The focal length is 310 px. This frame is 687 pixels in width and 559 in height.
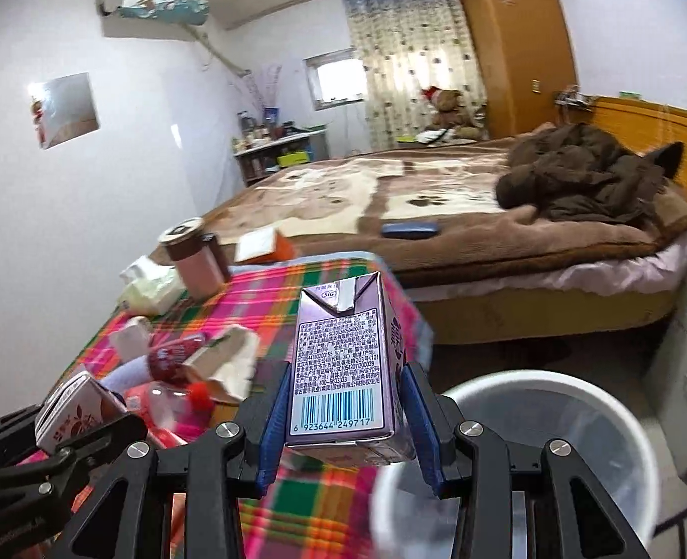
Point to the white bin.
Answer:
(618, 414)

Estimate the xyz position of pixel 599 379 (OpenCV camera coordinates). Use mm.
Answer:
(784, 293, 663)

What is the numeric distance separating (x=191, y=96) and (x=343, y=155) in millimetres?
1426

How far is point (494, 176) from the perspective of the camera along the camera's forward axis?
109.5 centimetres

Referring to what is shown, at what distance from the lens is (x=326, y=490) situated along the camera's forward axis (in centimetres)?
19.7

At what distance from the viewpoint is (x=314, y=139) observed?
7.861 ft

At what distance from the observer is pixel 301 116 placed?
2.55 m

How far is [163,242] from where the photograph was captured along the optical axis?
0.46 metres

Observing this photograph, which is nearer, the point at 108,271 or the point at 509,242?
the point at 509,242

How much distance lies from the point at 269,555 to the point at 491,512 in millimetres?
203

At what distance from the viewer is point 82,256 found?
1120 millimetres

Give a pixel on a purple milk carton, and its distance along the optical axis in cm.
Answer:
(339, 363), 10.2 cm

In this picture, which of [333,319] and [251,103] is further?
[251,103]

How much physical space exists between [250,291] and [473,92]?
2.49 m

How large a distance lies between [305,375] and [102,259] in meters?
1.69

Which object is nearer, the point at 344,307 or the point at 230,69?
the point at 344,307

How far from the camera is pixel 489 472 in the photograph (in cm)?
5.5

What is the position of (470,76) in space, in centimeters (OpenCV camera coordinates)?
(102.9, -166.9, 196.6)

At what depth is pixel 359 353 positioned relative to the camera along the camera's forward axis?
0.10 m
